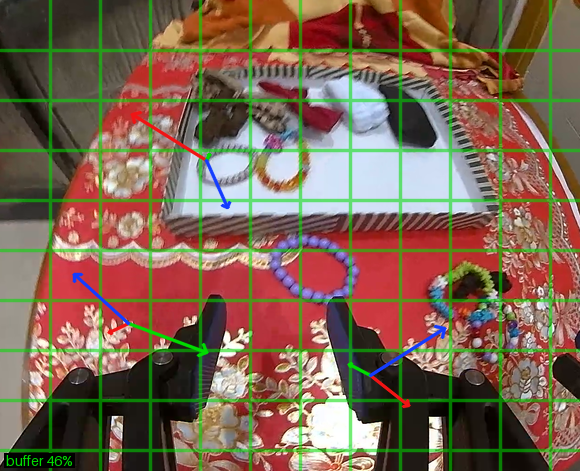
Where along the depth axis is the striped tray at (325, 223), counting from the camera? About 9.5 in from the camera.
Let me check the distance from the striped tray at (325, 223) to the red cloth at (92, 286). About 8.9 in apart.
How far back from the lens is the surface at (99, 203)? It's about 10.4 in away.
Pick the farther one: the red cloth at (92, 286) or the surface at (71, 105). The surface at (71, 105) is more distant.
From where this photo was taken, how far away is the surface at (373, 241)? 10.3 in, roughly.
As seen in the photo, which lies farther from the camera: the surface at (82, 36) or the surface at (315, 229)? The surface at (82, 36) is the more distant one.
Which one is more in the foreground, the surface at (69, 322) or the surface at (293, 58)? That's the surface at (69, 322).
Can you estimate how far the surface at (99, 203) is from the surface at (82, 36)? It's about 29.6 in.
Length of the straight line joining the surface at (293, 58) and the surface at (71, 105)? My estimate is 35.7 in.
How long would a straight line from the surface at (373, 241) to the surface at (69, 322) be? Estimated: 11.9 in.
